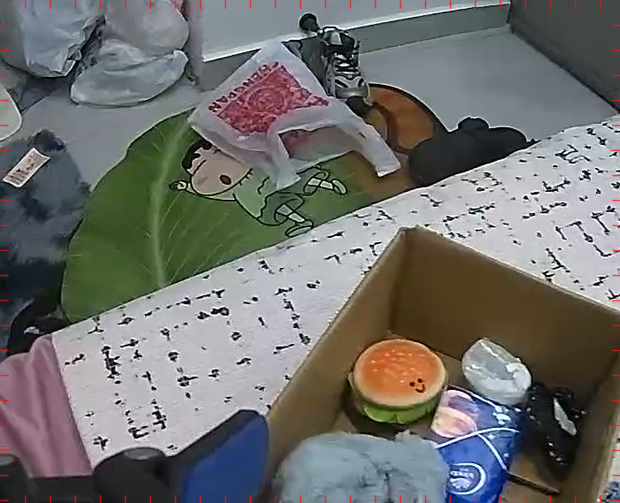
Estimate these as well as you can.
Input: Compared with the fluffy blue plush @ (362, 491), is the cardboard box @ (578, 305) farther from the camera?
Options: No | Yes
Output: Yes
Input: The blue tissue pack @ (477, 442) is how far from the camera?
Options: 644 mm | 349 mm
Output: 349 mm
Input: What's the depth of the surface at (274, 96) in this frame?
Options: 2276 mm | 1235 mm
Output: 1235 mm
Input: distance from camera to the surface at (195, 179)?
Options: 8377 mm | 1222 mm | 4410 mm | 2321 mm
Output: 1222 mm
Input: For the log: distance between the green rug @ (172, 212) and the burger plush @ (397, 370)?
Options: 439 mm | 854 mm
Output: 854 mm
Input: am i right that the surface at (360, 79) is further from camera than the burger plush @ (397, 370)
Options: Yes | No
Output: Yes
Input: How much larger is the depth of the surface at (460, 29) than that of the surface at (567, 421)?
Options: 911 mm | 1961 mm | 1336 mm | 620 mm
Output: 1336 mm
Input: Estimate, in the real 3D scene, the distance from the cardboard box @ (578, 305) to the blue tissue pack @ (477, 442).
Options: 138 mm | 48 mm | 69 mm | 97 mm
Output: 97 mm
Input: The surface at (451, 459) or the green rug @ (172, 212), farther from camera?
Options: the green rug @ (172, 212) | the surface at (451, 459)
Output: the green rug @ (172, 212)
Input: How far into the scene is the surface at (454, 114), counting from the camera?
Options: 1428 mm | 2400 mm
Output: 1428 mm
